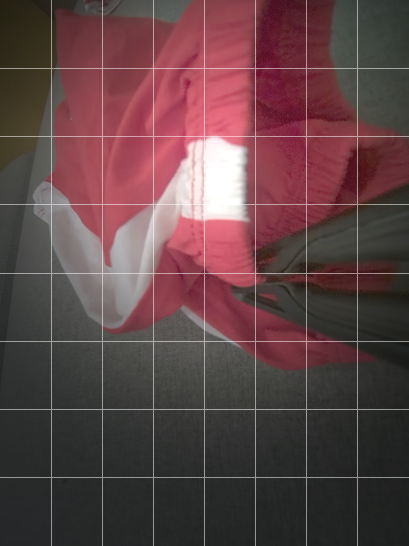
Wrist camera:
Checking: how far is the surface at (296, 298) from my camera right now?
7.1 centimetres
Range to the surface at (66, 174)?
18.8 centimetres
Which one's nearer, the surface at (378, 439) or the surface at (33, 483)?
The surface at (378, 439)
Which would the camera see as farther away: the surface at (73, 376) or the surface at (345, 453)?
The surface at (73, 376)
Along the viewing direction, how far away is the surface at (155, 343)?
14.6 centimetres
